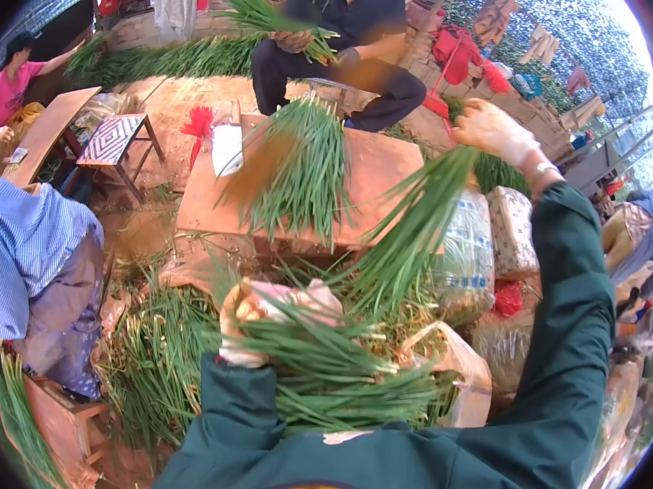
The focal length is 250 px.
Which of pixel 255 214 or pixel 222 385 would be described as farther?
pixel 255 214

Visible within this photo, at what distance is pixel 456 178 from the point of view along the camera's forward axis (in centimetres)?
35.7

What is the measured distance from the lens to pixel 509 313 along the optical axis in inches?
41.66

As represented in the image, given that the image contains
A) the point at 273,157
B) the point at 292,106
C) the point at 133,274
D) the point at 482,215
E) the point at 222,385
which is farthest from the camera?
the point at 482,215

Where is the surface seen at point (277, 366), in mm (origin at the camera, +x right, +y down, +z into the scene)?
(-76, 191, 355)

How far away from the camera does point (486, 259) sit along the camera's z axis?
902mm

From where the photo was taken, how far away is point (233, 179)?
562mm

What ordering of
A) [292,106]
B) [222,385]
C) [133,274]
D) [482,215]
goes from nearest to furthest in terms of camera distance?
[222,385], [292,106], [133,274], [482,215]

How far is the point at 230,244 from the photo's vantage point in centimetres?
92.1

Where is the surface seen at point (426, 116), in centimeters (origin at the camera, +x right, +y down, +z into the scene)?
(70.1, -89.0, 148.3)

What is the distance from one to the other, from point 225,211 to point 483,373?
84.1 cm

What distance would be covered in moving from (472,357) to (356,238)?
1.574 ft

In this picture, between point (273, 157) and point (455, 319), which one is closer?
point (273, 157)

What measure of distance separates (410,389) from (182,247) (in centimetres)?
88.8

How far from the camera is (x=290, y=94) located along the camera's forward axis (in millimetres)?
1369

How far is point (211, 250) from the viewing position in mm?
873

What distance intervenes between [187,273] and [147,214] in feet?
1.340

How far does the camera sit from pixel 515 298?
1076 millimetres

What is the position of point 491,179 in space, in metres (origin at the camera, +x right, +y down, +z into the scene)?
(1.071, -0.420, 1.331)

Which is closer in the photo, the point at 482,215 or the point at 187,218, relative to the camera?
the point at 187,218

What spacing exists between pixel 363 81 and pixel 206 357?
1067 mm

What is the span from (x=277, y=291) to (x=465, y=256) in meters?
0.760

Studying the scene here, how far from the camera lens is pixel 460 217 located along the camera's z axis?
0.930 meters
